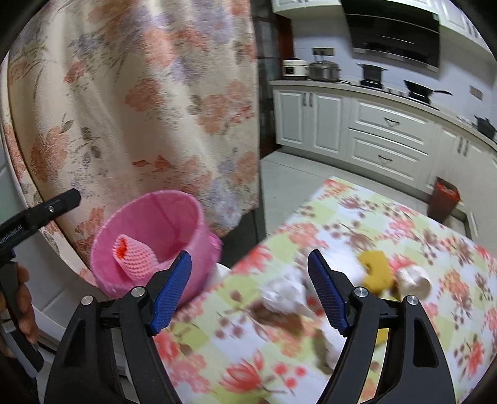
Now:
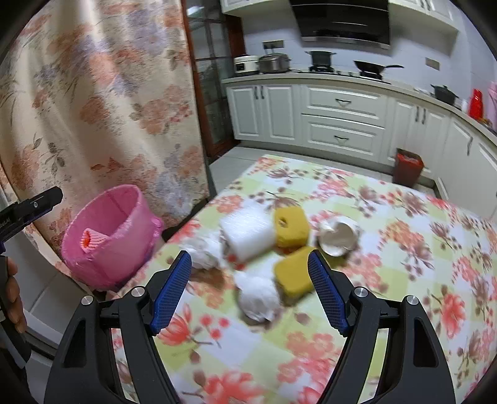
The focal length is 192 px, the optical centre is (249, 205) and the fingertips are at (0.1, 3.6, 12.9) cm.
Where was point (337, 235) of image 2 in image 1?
[416, 288]
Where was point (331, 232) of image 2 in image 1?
[413, 286]
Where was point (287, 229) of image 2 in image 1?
[372, 277]
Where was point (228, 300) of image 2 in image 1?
[307, 349]
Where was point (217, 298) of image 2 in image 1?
[294, 346]
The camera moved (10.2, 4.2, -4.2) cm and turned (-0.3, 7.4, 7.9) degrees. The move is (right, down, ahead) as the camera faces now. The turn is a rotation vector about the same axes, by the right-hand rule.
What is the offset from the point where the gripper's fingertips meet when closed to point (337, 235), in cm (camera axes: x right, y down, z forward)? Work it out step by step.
Match in image 1: (416, 288)
Lens distortion: too large to triangulate
Depth by eye ≈ 24.3 cm
Right of the camera ≈ 12.0 cm
Down from the camera ≈ 4.1 cm
From the fingertips = (right, down, depth) - fingertips = (12.0, 4.1, 24.3) - (0.1, 3.6, 12.9) = (11.9, 0.5, 11.4) cm
Between the fingers? no
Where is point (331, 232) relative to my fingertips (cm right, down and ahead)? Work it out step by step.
Match in image 1: (413, 286)
Lens distortion: too large to triangulate
Depth by eye ≈ 24.5 cm
Right of the camera ≈ 11.2 cm
Down from the camera ≈ 3.7 cm
From the fingertips = (right, down, depth) - fingertips = (11.2, 3.7, 24.5) - (0.1, 3.6, 12.9) = (11.1, 0.1, 11.6) cm
Between the fingers? no
